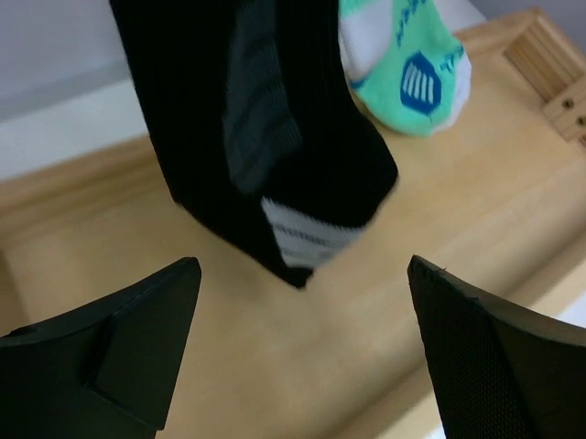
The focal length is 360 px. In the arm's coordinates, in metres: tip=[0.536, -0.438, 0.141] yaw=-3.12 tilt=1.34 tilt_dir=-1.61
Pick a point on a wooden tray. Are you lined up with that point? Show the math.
Wooden tray: pixel (284, 361)
Spot straight below the gripper: (267, 315)
Offset right in the image: about 0.012 m
Offset up in the image: about -0.029 m
Image right, in the arm's axes = (cos(yaw), sin(yaw)) = (cos(-3.12), sin(-3.12)) = (-1.000, -0.022)
Image up, in the arm's axes = (-sin(yaw), cos(yaw)) = (0.022, -1.000)
Move = offset right * image right + offset up * image up = 0.012 * (-1.000, -0.022) + (-0.029) * (0.022, -1.000) = (-0.013, 0.029) m
Target = tip + move = (0.536, -0.438) + (-0.013, 0.029) = (0.523, -0.409) m
Distance to move = sqrt((-0.013)^2 + 0.029^2) = 0.032 m
Lined up (within 0.02 m)? 0.032 >= 0.02, so no
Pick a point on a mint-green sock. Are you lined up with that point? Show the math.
Mint-green sock: pixel (407, 91)
Spot straight below the gripper: (267, 315)
Offset right in the image: about 0.102 m
Offset up in the image: about 0.174 m
Image right, in the arm's axes = (cos(yaw), sin(yaw)) = (cos(-3.12), sin(-3.12)) = (-1.000, -0.022)
Image up, in the arm's axes = (-sin(yaw), cos(yaw)) = (0.022, -1.000)
Move = offset right * image right + offset up * image up = 0.102 * (-1.000, -0.022) + 0.174 * (0.022, -1.000) = (-0.098, -0.176) m
Target = tip + move = (0.536, -0.438) + (-0.098, -0.176) = (0.438, -0.614) m
Distance to move = sqrt((-0.098)^2 + (-0.176)^2) = 0.201 m
Lined up (within 0.02 m)? 0.201 >= 0.02, so no
